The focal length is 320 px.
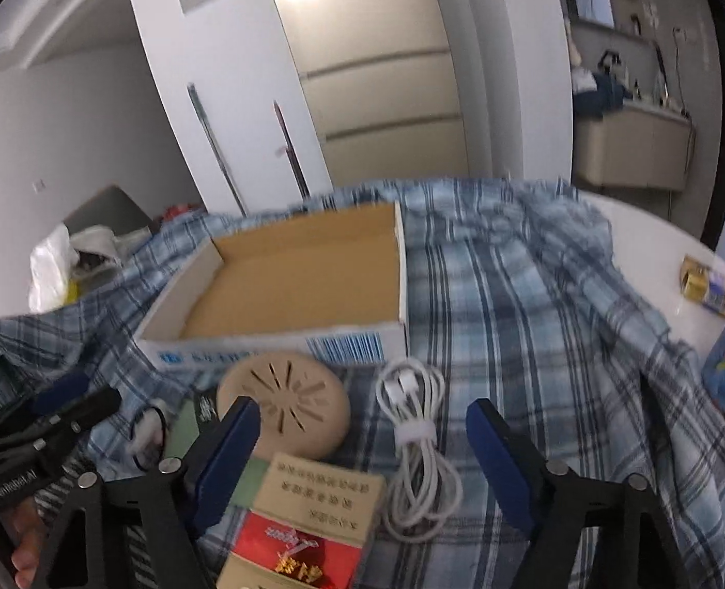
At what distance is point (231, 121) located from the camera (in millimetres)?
1428

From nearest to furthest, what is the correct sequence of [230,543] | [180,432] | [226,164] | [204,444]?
[204,444]
[230,543]
[180,432]
[226,164]

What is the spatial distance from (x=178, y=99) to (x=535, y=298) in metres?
1.940

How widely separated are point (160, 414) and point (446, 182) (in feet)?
1.264

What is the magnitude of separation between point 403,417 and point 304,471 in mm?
70

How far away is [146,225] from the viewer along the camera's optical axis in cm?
96.9

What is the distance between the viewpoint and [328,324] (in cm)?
26.2

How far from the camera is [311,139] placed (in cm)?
149.8

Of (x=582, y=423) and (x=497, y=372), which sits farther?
(x=497, y=372)

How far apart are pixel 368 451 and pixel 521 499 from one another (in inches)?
4.89

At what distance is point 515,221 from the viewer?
29.0cm

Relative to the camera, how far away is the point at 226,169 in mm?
1612

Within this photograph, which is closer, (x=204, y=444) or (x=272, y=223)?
(x=204, y=444)

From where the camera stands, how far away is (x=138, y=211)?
37.06 inches

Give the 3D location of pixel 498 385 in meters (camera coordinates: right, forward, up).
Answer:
(0.088, 0.186, -0.057)

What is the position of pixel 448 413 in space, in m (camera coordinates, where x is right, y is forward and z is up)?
(0.053, 0.180, -0.072)

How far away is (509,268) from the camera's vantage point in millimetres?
264

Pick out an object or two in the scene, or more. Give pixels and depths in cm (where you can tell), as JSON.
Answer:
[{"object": "box", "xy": [301, 286], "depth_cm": 31.0}, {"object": "beige round disc", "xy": [284, 400], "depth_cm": 17.7}, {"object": "coiled white cable", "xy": [418, 436]}]
